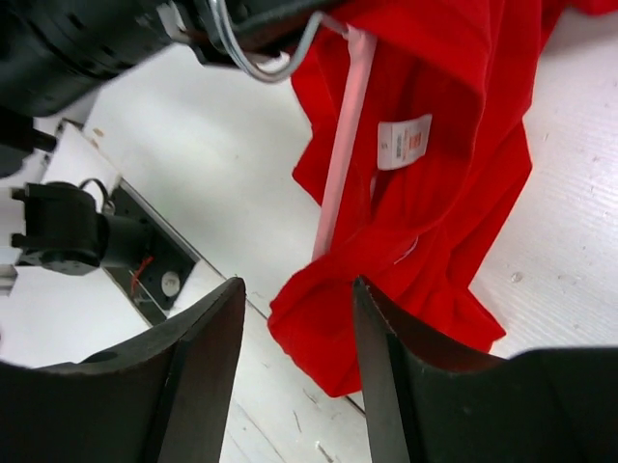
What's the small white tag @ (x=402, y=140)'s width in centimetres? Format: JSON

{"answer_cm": 2.5}

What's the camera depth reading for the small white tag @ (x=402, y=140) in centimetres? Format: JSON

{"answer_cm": 18.0}

